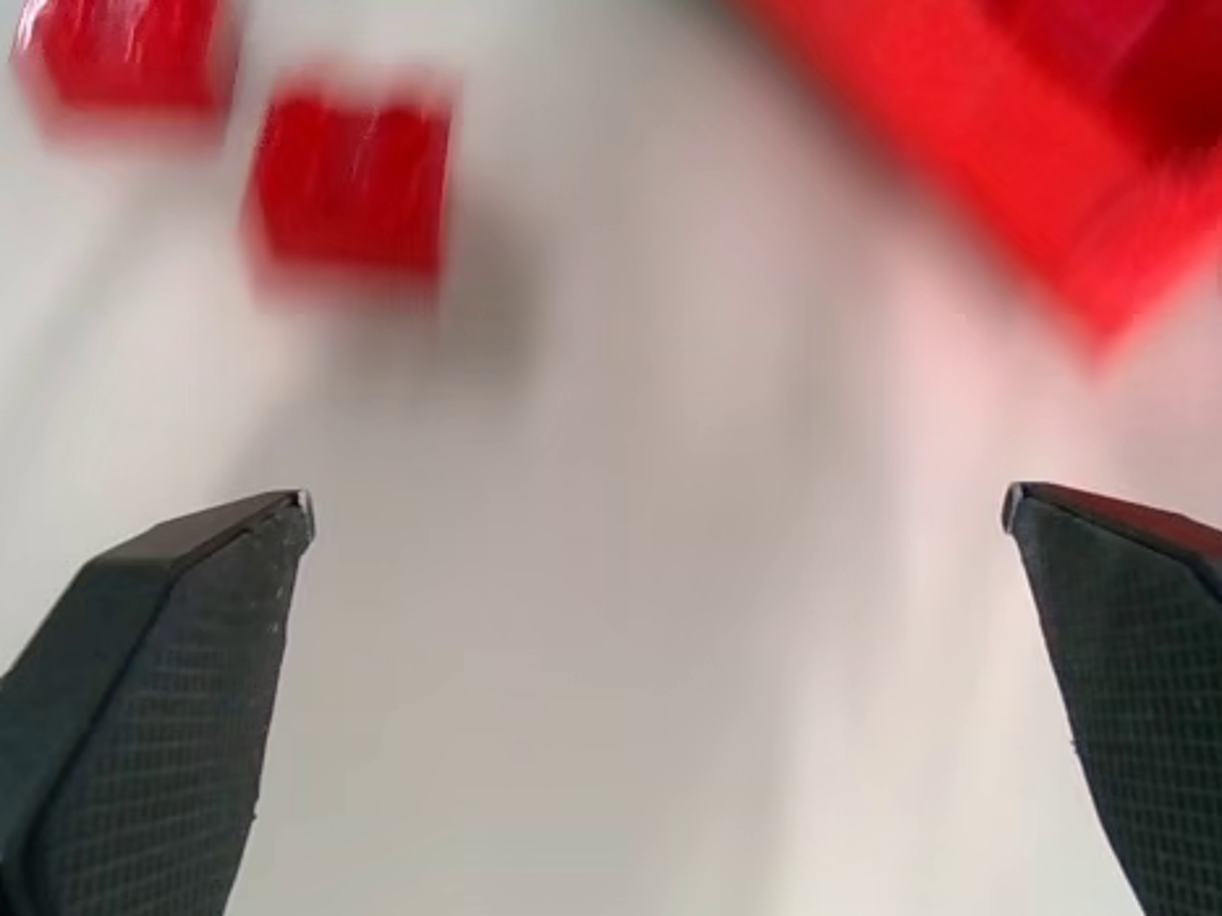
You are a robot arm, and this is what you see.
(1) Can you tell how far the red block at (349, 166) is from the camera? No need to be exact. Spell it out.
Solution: seven inches
